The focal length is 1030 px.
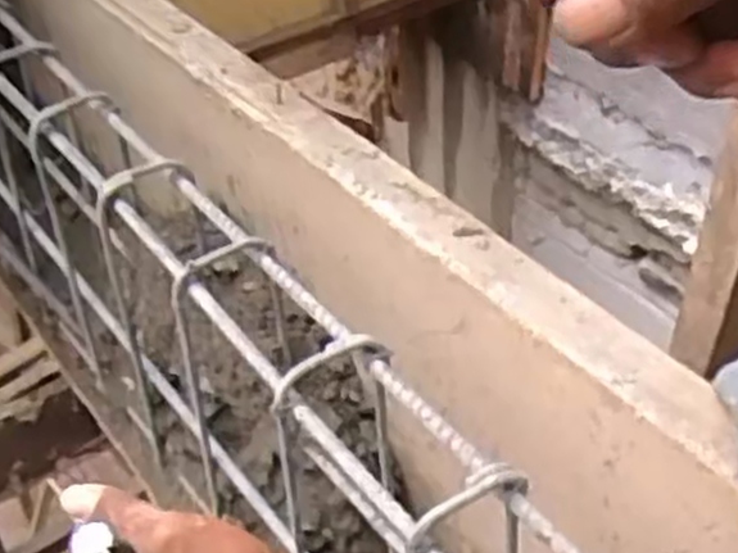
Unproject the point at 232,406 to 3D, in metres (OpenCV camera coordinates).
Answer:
(-0.121, 0.115, 0.905)

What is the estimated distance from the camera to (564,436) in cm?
68.0

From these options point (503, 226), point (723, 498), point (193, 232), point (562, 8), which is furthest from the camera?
point (503, 226)

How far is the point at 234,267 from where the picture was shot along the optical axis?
897 millimetres

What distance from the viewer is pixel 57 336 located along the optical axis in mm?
1182

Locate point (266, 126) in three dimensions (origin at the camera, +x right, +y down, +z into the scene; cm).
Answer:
(-8.5, -12.4, 85.0)

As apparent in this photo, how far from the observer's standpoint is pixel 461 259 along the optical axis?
714 mm

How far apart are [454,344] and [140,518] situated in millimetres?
348

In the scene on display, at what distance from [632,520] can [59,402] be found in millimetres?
769

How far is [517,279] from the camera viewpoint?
70.0 centimetres

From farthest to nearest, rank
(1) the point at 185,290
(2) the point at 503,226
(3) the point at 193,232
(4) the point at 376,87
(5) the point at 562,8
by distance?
1. (4) the point at 376,87
2. (2) the point at 503,226
3. (3) the point at 193,232
4. (1) the point at 185,290
5. (5) the point at 562,8

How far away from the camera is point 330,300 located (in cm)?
87.2

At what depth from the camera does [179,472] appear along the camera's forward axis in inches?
39.12

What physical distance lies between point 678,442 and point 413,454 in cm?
29.9

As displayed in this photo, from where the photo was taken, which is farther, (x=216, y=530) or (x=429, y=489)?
(x=429, y=489)

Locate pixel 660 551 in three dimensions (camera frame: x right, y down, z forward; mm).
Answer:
(180, 170, 642)

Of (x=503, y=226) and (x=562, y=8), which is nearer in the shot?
(x=562, y=8)

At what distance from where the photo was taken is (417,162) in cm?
230.5

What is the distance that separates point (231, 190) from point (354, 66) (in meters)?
1.62

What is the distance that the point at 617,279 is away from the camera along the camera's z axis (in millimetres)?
2055

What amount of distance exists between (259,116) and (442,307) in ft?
0.81

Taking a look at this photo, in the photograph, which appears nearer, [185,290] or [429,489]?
[185,290]

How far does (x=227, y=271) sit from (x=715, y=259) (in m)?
0.41
